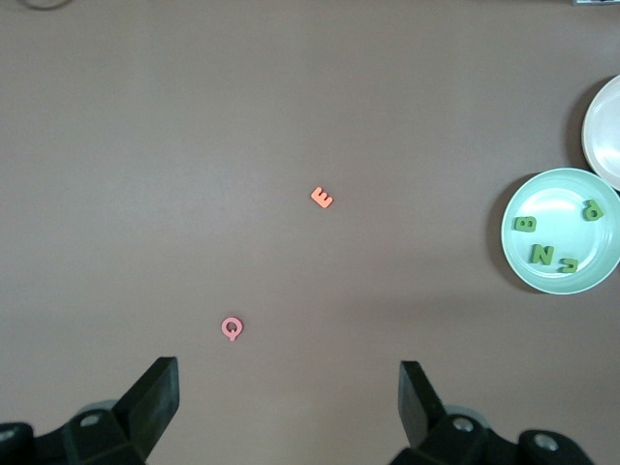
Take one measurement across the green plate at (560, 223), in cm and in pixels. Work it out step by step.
Real size ≈ 19.7 cm
Edges: (560, 169), (560, 294)
Size in pixels = 294 − 169 = 125 px
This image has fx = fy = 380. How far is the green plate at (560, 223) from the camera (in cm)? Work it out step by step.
Depth = focal length × real size / size in pixels = 380 × 19.7 / 125 = 59.9 cm
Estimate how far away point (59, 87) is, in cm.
60.4
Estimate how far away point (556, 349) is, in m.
0.616
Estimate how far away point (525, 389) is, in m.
0.619
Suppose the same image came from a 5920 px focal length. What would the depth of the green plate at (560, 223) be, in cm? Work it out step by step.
Depth = focal length × real size / size in pixels = 5920 × 19.7 / 125 = 933.0 cm
